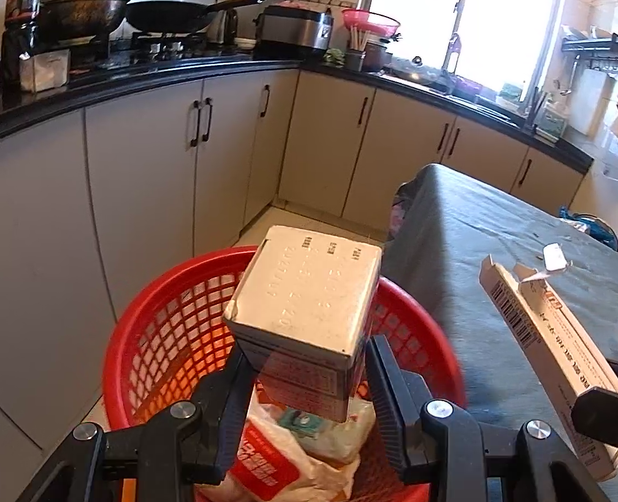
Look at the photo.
The camera sees point (103,267) at a depth of 648mm.
Point (103,267) and point (316,129) are 1150mm apart.
Seen from the camera, point (534,77) lies at a depth of 1459mm.
Weighing point (421,281) against point (282,339) for camera distance, the nearer is point (282,339).
Seen from the camera, point (320,452) lies at a depth of 214mm.
